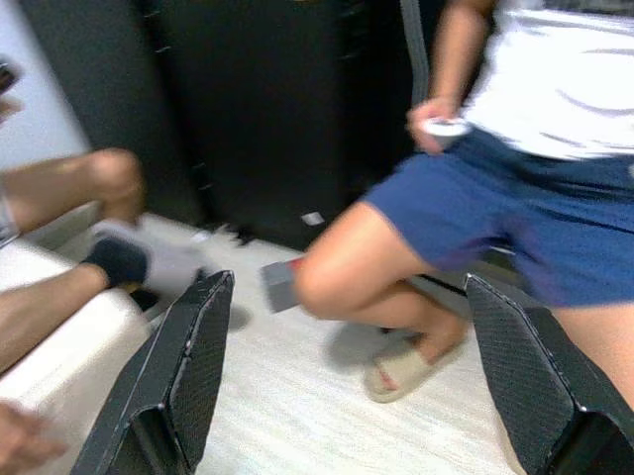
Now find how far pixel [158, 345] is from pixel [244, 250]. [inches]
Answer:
48 inches
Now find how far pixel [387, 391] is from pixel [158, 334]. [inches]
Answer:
35 inches
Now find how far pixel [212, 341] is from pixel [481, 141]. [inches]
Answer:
24 inches
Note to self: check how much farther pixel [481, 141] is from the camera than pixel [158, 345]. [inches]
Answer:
21 inches
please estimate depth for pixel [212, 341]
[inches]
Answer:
4 inches
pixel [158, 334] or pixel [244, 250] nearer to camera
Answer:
pixel [158, 334]
